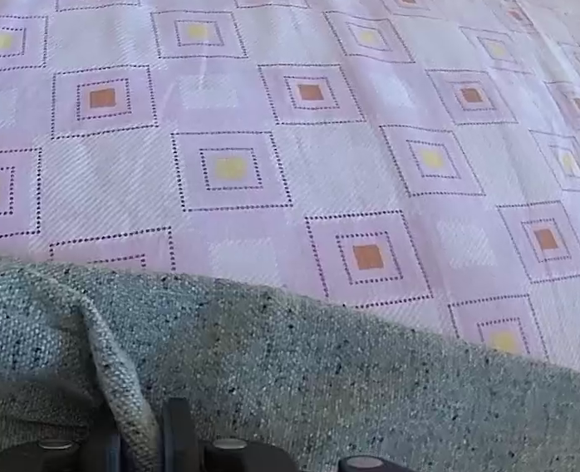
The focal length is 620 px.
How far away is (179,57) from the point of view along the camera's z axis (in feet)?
0.771

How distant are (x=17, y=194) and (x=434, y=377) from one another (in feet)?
0.442

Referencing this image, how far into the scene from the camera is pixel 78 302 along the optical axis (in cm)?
13.6

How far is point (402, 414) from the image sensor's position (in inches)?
6.09

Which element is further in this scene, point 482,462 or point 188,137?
point 188,137

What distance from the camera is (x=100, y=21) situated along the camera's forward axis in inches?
9.39

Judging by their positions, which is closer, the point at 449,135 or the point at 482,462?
the point at 482,462

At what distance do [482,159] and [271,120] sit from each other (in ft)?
0.293

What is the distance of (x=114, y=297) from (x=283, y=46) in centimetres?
15.1

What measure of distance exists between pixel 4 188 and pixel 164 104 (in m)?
0.066

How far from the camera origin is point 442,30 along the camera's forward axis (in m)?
0.300

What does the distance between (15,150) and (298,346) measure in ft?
0.371

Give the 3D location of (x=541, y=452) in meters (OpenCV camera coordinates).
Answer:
(0.076, 0.060, 0.163)

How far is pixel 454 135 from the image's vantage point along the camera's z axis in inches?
9.87

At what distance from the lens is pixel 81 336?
134mm

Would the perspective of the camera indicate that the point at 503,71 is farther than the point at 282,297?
Yes

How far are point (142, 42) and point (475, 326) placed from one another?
0.538 ft

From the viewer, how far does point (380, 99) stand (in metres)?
0.250

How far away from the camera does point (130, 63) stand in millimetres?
226

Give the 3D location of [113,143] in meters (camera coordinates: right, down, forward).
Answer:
(-0.058, -0.032, 0.200)

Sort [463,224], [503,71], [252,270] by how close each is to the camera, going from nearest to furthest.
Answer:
1. [252,270]
2. [463,224]
3. [503,71]

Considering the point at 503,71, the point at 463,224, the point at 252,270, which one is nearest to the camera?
the point at 252,270

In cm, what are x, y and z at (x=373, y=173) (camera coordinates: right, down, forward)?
(3.1, -2.3, 22.3)
